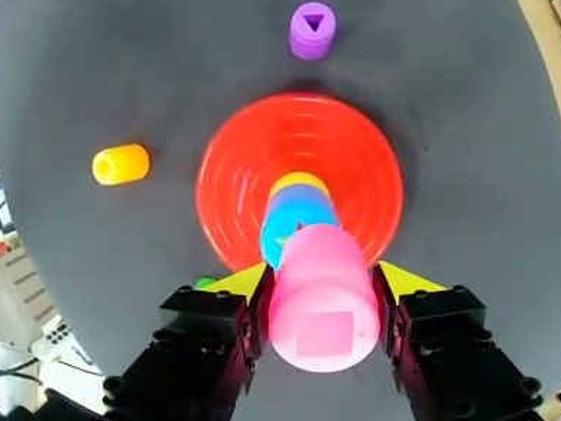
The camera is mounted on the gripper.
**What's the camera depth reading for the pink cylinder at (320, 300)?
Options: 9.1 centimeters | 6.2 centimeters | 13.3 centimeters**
9.1 centimeters

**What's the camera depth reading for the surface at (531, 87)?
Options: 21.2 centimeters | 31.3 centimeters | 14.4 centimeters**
21.2 centimeters

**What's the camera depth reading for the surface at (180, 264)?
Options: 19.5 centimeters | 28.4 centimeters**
28.4 centimeters

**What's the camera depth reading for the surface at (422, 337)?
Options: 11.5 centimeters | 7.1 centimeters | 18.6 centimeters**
7.1 centimeters

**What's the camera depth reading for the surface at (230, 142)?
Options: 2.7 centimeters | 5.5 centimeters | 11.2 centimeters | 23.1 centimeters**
23.1 centimeters

